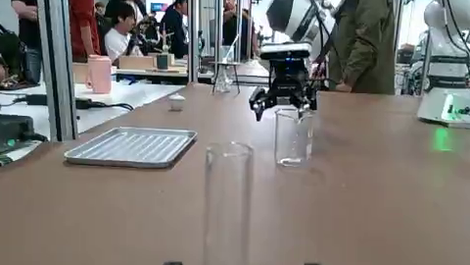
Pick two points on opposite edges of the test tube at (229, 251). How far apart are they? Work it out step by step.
Actual size ~ 1.8 cm
Edges: (204, 250), (247, 252)
Size in pixels = sqrt((247 - 204)**2 + (252 - 250)**2) = 43 px
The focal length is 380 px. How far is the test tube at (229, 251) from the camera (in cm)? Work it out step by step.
Distance = focal length * actual size / size in pixels = 380 * 1.8 / 43 = 15.9 cm
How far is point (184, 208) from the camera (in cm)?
51.0
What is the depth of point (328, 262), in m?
0.398
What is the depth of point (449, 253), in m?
0.428
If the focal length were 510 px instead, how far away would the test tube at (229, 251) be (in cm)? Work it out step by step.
Distance = focal length * actual size / size in pixels = 510 * 1.8 / 43 = 21.3 cm
